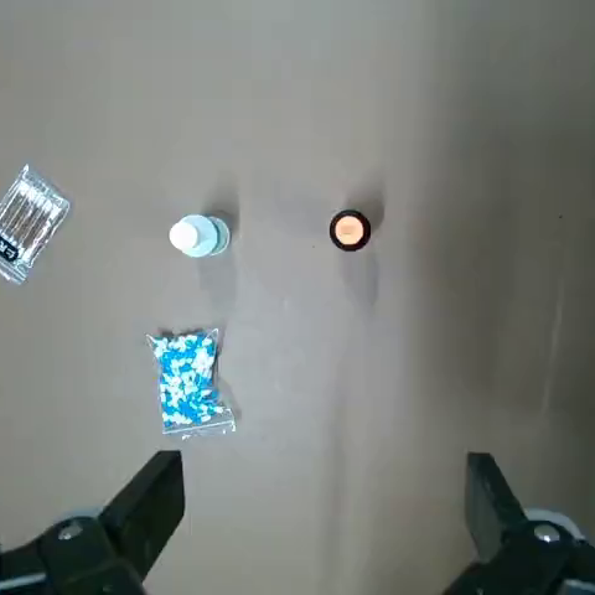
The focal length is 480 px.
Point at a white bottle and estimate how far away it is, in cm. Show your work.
Position in the image: (200, 236)
Opposite edges: (199, 215), (199, 257)
Size in the image = 257 - 215 = 42 px
Real size: about 4.5 cm
Depth = focal length * real size / size in the image = 480 * 4.5 / 42 = 51.4 cm
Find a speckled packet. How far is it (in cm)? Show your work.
Position in the image: (195, 408)
Opposite edges: (184, 335), (200, 433)
Size in the image = sqrt((200 - 184)^2 + (433 - 335)^2) = 99 px
Real size: about 13.1 cm
Depth = focal length * real size / size in the image = 480 * 13.1 / 99 = 63.5 cm
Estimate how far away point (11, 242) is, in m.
0.60
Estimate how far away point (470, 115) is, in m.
0.57
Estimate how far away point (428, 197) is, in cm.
58.1
